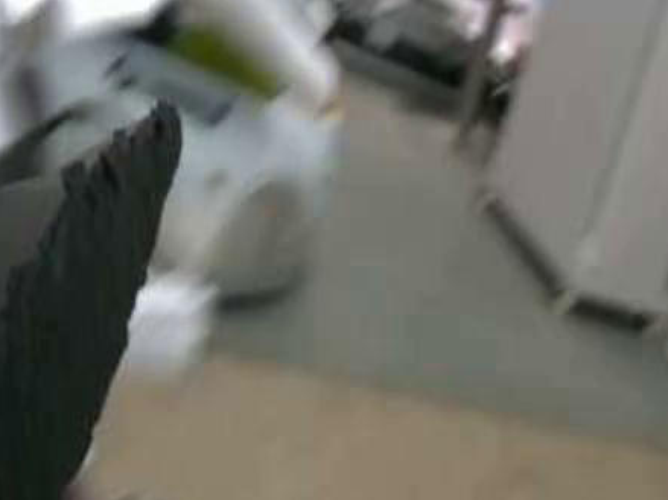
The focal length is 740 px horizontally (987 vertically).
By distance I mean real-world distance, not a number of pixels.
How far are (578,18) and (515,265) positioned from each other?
516mm

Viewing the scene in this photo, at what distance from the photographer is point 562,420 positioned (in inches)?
53.55

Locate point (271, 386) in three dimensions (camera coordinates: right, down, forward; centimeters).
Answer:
(-8.8, 14.9, 114.4)

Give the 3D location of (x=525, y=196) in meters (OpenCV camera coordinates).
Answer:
(0.523, -0.109, 1.975)

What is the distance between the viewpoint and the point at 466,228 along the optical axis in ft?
6.678

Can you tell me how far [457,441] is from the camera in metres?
1.193

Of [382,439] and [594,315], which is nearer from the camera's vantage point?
[382,439]

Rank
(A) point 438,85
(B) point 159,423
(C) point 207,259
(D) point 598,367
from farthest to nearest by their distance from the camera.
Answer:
(A) point 438,85
(D) point 598,367
(C) point 207,259
(B) point 159,423

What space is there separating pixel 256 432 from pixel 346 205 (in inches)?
32.86

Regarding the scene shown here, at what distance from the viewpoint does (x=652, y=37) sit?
5.218ft

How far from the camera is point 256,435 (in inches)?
41.21

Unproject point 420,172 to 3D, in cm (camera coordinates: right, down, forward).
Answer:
(27.5, -18.5, 230.3)

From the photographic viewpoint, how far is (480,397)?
4.354 ft

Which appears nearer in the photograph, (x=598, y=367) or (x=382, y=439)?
(x=382, y=439)

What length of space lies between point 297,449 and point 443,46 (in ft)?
7.694

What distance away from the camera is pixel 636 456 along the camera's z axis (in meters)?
1.350

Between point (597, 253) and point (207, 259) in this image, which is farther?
point (597, 253)

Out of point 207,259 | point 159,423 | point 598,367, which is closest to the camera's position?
point 159,423

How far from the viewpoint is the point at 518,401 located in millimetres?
1365

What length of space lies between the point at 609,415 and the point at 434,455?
1.609 feet

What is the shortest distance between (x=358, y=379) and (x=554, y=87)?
99.2 centimetres

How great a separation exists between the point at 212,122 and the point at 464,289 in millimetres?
706

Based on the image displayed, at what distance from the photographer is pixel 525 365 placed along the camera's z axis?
1486mm
